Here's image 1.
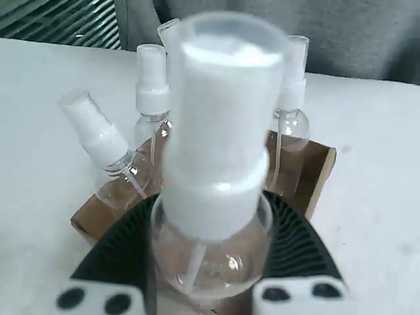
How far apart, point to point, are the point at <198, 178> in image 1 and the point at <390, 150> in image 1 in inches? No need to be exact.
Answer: 11 in.
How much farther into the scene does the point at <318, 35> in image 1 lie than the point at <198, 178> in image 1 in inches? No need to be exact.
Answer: 10 in.
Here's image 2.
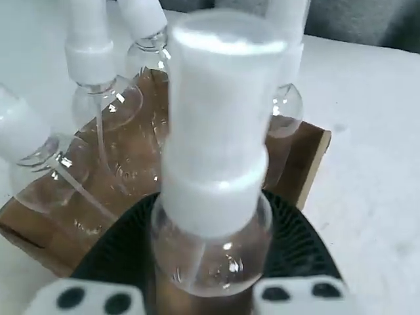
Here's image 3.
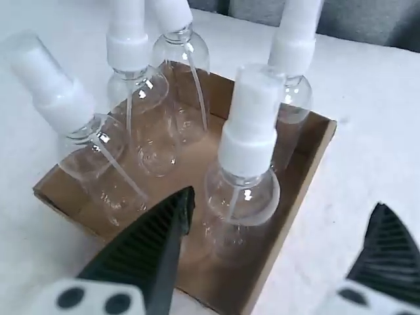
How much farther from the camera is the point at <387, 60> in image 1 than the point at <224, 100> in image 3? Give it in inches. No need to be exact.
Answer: 3 in.
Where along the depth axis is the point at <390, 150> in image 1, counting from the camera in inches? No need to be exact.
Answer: 12 in.
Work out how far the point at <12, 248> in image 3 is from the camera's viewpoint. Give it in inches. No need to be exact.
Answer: 8 in.
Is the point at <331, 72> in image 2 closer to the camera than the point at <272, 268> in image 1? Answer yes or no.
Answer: No.
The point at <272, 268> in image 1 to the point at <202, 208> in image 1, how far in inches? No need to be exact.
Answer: 1 in.
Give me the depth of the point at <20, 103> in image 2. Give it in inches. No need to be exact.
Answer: 4 in.
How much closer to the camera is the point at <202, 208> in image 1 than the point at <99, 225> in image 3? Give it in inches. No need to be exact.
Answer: 5 in.
